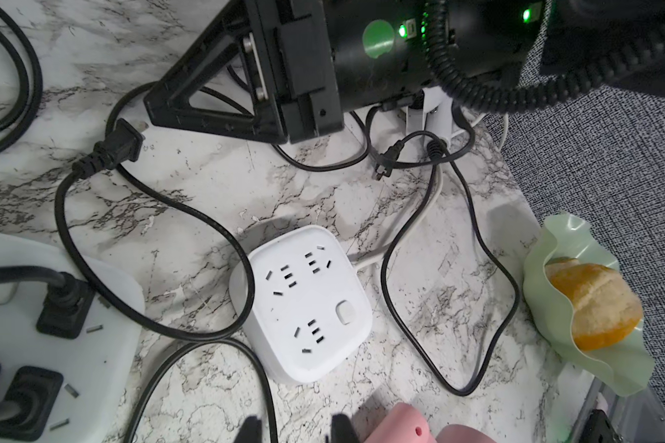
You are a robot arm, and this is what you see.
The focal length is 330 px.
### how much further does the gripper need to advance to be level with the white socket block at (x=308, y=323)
4.8 inches

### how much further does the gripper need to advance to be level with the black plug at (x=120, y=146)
6.1 inches

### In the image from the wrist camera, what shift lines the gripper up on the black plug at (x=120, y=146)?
left: 4.3 inches / up: 1.7 inches

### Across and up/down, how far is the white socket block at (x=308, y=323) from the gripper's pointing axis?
right: 0.5 inches / down: 2.5 inches

